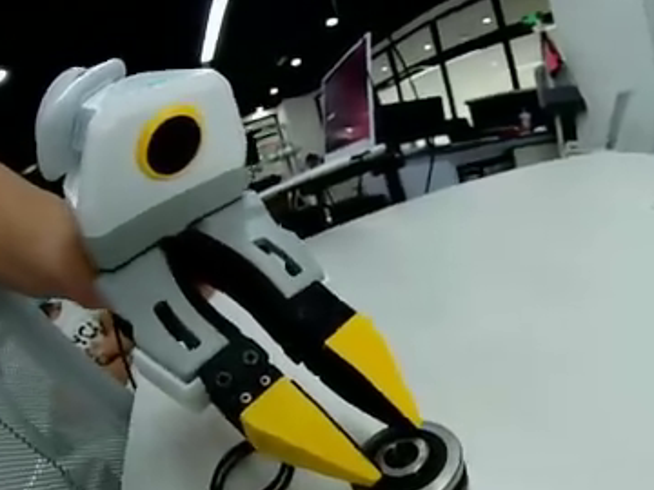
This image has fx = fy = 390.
Out of the surface at x=411, y=51 and the surface at x=540, y=289, which one is the farther away?
the surface at x=411, y=51
What's the depth of the surface at x=366, y=218 in this frame? Report lengths in m.
about 0.682 m
From where the camera stands, is the surface at x=247, y=449 or the surface at x=386, y=391 closer?
the surface at x=386, y=391
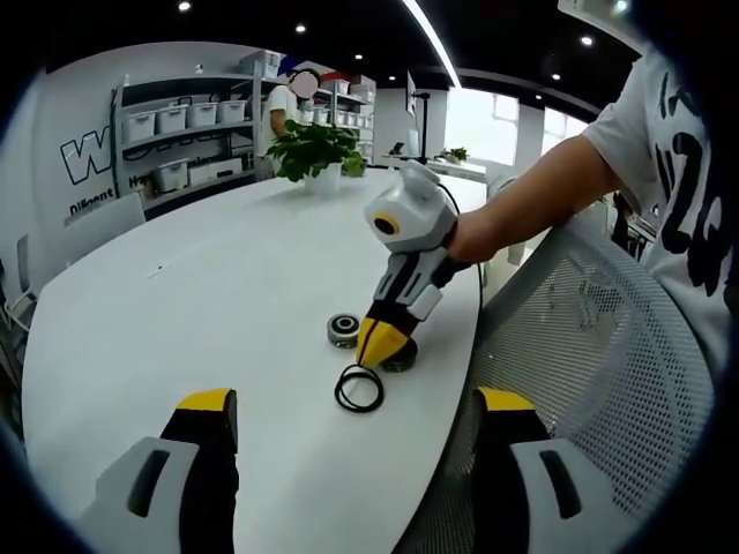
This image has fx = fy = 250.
Out of the surface at x=537, y=344 and the surface at x=192, y=115, which one is the farther away?
the surface at x=192, y=115
What's the depth of the surface at x=233, y=328 in this frame? Report lengths in m.
about 0.282 m
From where the camera stands, is the surface at x=564, y=343 or the surface at x=348, y=88 closer?
the surface at x=564, y=343
